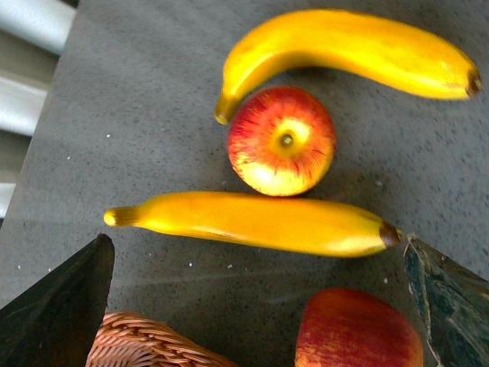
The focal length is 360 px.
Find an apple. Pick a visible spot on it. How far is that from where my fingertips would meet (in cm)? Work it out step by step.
Where the fingertips would meet: at (254, 248), depth ≈ 10.2 cm
Apple: at (359, 339), depth ≈ 17.8 cm
Ahead = object depth - fingertip depth = 17.8 - 10.2 = 7.6 cm
Right of the fingertips ≈ 5.9 cm
Down from the fingertips ≈ 6.1 cm
Distance = sqrt(ahead^2 + right^2 + down^2) = sqrt(7.6^2 + 5.9^2 + 6.1^2) = 11.4 cm
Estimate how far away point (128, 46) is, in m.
0.446
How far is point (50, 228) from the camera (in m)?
0.459
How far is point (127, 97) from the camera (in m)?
0.424
